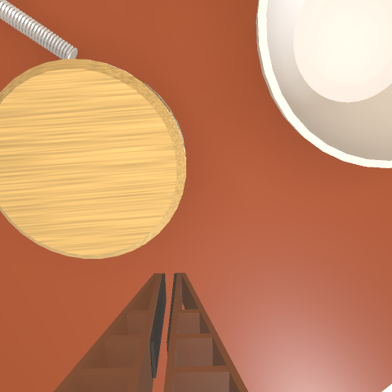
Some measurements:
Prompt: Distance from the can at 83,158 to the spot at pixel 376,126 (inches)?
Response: approx. 5.3 inches

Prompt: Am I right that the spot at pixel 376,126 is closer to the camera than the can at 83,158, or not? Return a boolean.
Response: false

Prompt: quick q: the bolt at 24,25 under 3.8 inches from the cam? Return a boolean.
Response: false

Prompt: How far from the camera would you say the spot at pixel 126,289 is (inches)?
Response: approx. 7.2 inches

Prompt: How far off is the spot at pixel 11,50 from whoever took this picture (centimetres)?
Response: approx. 14.5 centimetres

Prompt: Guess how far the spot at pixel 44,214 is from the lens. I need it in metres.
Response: approx. 0.131 metres

